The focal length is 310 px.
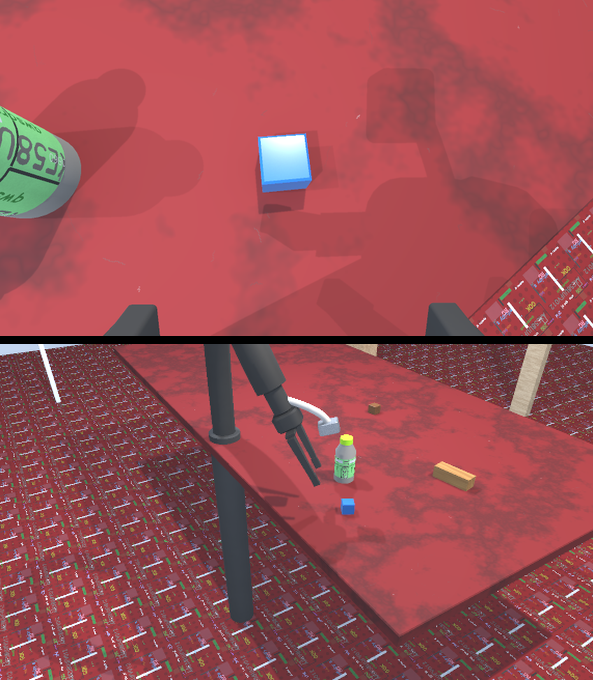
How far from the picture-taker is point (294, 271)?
176 millimetres

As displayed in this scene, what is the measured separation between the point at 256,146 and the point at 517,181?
0.175m

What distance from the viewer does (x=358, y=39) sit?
8.63 inches

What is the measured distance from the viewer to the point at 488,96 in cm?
21.8

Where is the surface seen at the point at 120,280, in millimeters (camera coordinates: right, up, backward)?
(-96, -61, -166)

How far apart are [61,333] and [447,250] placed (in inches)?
8.60

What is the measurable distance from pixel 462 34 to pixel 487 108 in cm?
6.1

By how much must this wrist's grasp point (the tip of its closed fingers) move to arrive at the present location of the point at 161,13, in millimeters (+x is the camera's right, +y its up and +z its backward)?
(-92, 150, -122)

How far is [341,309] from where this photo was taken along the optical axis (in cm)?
17.3

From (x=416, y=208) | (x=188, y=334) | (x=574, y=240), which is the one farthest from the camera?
(x=574, y=240)

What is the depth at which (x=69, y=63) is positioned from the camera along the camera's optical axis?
194mm

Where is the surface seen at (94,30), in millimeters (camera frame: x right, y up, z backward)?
(-133, 90, -201)

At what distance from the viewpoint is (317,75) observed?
209 mm

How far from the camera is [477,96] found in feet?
0.712

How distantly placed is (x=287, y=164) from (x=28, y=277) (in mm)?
149

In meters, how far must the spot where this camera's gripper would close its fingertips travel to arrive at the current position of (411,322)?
0.119

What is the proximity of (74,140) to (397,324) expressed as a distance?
0.714 ft

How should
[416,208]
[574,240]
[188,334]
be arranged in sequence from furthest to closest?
[574,240], [416,208], [188,334]

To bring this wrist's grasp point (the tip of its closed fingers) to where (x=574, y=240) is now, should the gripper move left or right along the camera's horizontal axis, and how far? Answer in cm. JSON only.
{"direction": "right", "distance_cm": 90.4}

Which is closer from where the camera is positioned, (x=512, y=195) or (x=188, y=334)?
(x=188, y=334)

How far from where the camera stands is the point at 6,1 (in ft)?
0.656

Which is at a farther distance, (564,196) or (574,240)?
(574,240)

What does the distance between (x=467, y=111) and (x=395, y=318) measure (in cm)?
14.6

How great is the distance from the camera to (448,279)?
18.3 centimetres

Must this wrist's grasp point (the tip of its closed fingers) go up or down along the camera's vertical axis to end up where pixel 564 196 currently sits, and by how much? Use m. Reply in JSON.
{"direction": "up", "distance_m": 0.025}

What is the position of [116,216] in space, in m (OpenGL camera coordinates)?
(-0.102, -0.028, -0.174)
